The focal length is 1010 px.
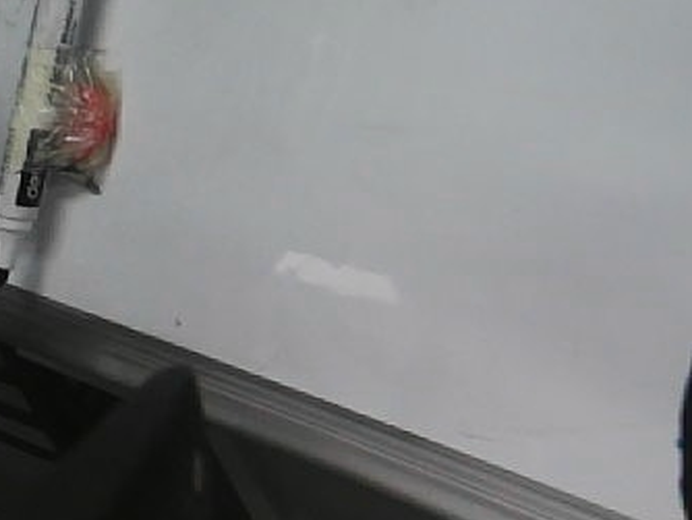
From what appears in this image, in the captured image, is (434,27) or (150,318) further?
(150,318)

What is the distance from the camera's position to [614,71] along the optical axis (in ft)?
0.914

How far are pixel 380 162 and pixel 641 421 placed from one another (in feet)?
0.367

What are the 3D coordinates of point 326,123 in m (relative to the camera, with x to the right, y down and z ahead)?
(-0.007, -0.045, 0.334)

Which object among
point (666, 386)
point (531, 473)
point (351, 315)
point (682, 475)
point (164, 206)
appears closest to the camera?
point (682, 475)

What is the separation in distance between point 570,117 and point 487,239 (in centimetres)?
4.4

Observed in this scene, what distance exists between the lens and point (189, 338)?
0.363 metres

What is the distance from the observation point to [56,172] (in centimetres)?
39.4

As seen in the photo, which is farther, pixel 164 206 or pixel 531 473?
pixel 164 206

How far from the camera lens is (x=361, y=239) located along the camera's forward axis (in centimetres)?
32.6

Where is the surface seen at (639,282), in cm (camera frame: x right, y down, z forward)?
(8.1, 0.7, 27.7)

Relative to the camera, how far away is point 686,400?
11.2cm

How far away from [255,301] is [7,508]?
0.858 feet

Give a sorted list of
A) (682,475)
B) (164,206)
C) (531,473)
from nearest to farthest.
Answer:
(682,475) → (531,473) → (164,206)

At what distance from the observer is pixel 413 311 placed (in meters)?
0.316

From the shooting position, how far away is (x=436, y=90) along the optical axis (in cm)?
31.0

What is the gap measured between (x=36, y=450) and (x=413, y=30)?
1.510 feet

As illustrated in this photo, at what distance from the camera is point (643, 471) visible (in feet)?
0.912

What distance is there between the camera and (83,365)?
0.385m

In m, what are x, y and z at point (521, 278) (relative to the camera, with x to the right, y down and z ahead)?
(0.051, 0.006, 0.296)

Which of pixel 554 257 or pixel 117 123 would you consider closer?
pixel 554 257

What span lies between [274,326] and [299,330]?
0.034 ft

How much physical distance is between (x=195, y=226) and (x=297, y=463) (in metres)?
0.089
